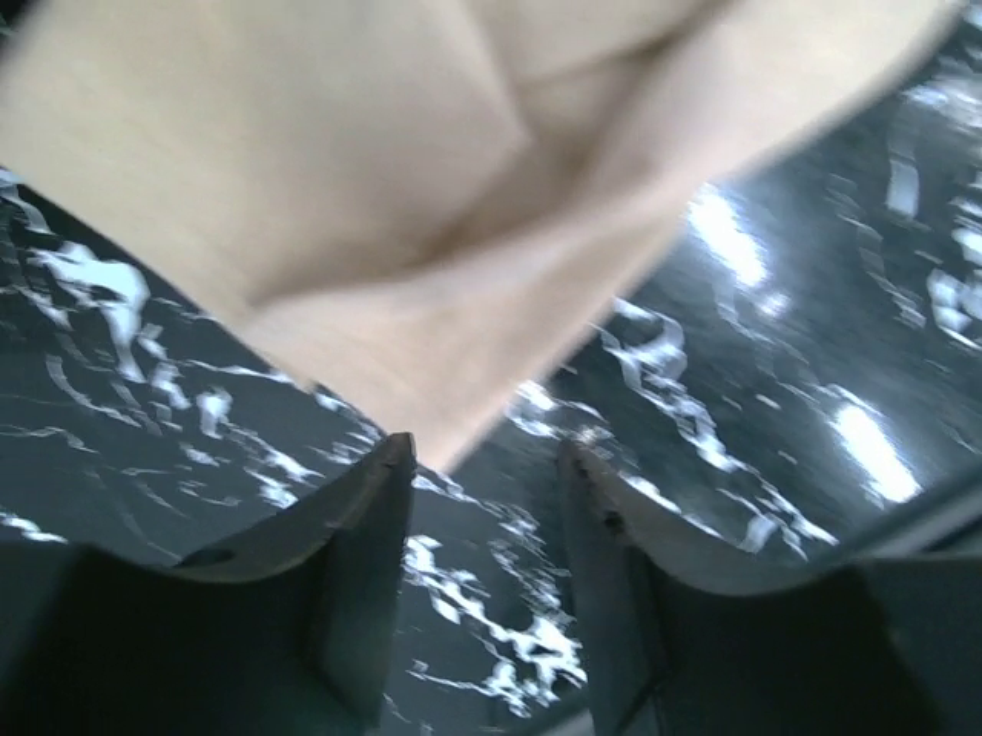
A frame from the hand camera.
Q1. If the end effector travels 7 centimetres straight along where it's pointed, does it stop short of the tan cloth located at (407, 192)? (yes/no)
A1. yes

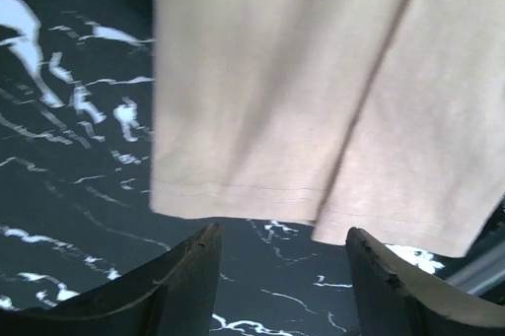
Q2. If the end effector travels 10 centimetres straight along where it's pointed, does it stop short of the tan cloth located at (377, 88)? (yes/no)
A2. no

